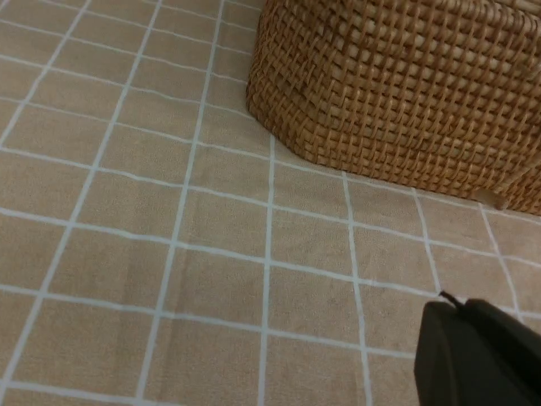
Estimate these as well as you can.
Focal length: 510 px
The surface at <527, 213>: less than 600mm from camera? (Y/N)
Y

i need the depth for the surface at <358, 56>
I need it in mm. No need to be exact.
273mm

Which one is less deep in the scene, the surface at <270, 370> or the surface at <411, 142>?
the surface at <270, 370>

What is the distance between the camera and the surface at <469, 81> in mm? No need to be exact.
273mm

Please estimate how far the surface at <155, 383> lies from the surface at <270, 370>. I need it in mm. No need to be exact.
50mm

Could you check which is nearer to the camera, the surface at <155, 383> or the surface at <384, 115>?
the surface at <155, 383>

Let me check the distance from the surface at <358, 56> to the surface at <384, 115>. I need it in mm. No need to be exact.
42mm

